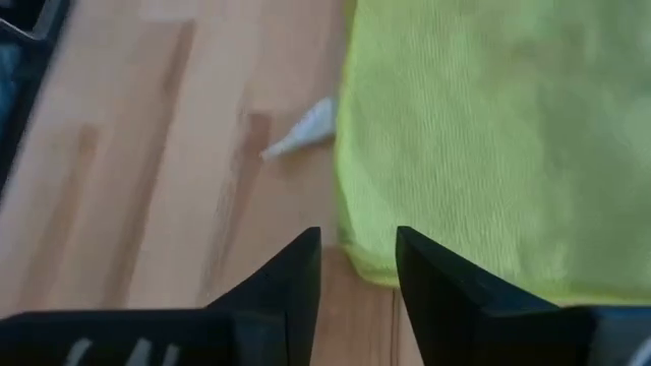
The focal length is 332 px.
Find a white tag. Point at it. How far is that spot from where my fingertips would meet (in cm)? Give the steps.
Where the fingertips would meet: at (361, 240), depth ≈ 10.9 cm
White tag: at (306, 126), depth ≈ 16.5 cm
Forward = object depth - fingertip depth = 16.5 - 10.9 = 5.6 cm
Right of the fingertips ≈ -2.2 cm
Down from the fingertips ≈ -4.7 cm
Straight-line distance = √(forward² + right² + down²) = √(5.6² + (-2.2)² + (-4.7)²) = 7.6 cm
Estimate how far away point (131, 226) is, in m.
0.17
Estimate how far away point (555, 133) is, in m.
0.14
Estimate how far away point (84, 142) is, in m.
0.19
